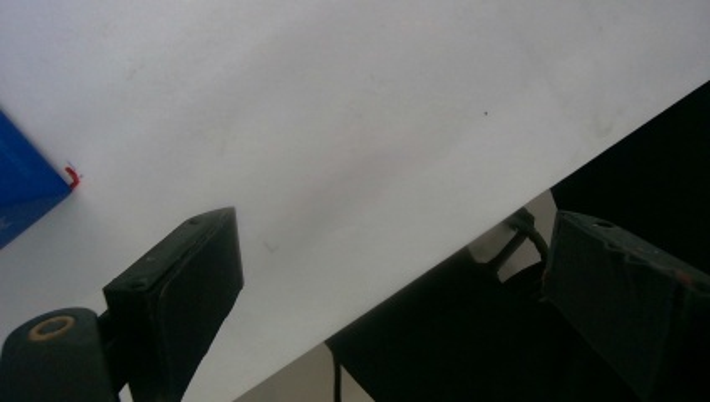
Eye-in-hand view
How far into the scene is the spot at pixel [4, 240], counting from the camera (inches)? 6.8
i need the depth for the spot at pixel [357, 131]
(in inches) 7.3
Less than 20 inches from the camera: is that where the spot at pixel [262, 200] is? yes
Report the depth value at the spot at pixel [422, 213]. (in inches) 7.7
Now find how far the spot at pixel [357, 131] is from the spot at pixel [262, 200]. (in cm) 6.0
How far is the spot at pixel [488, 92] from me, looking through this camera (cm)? 18.5
